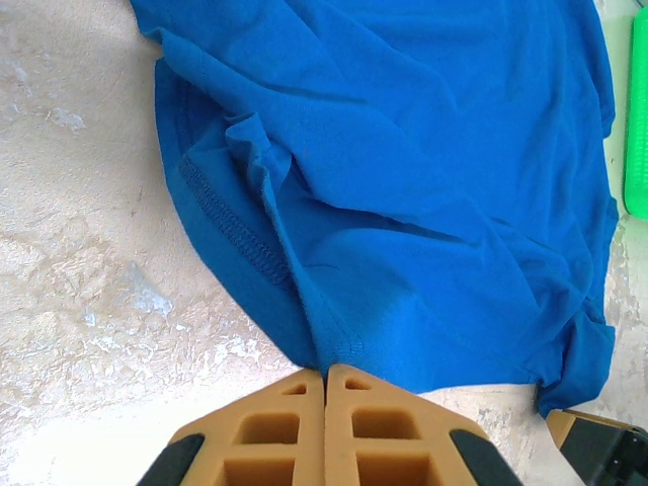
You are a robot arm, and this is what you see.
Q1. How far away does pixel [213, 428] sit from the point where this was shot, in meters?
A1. 0.065 meters

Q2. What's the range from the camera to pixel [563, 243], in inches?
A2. 17.3 inches

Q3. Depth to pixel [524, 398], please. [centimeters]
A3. 41.8 centimeters

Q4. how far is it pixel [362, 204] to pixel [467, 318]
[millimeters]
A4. 159 millimeters

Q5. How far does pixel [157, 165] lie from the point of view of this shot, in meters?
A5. 0.221 meters

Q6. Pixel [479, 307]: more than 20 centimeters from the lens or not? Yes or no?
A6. yes

